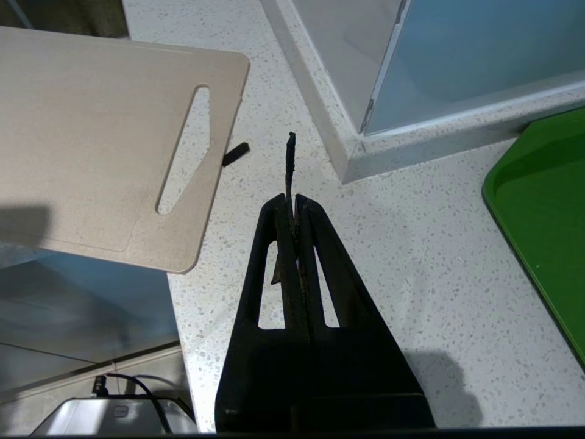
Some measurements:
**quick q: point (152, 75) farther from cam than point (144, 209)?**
yep

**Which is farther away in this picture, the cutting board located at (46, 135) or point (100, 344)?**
point (100, 344)

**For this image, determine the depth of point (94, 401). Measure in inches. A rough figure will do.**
33 inches

